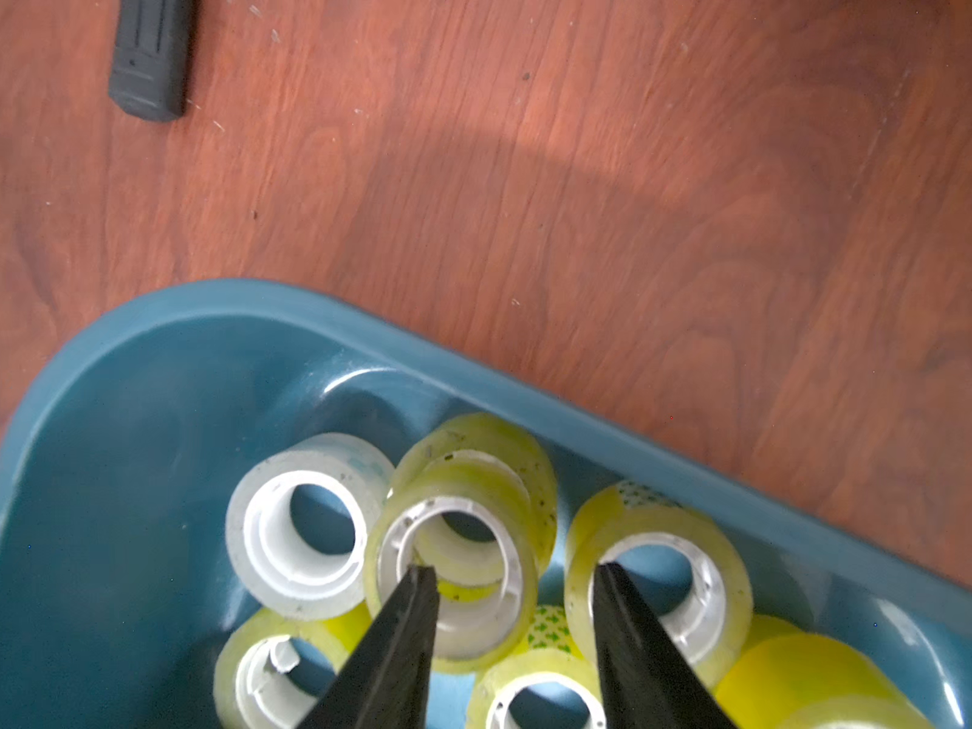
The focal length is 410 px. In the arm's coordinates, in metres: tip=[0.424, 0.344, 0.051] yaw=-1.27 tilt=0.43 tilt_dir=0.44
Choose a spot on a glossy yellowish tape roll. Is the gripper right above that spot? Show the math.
Glossy yellowish tape roll: at (547, 659)
Going straight down, the gripper lands at: (525, 593)
Gap right in the image ~ 0.004 m
Gap up in the image ~ -0.026 m
Image right, in the arm's axes = (cos(yaw), sin(yaw)) = (cos(-1.27), sin(-1.27)) = (0.296, -0.955)
Image up, in the arm's axes = (-sin(yaw), cos(yaw)) = (0.955, 0.296)
Move = gap right * image right + gap up * image up = 0.004 * (0.296, -0.955) + (-0.026) * (0.955, 0.296) = (-0.024, -0.012) m
New position = tip + move = (0.424, 0.344) + (-0.024, -0.012) = (0.400, 0.332) m
Length of the move = sqrt((-0.024)**2 + (-0.012)**2) = 0.027 m
Lined up (within 0.02 m)? 0.027 >= 0.02, so no
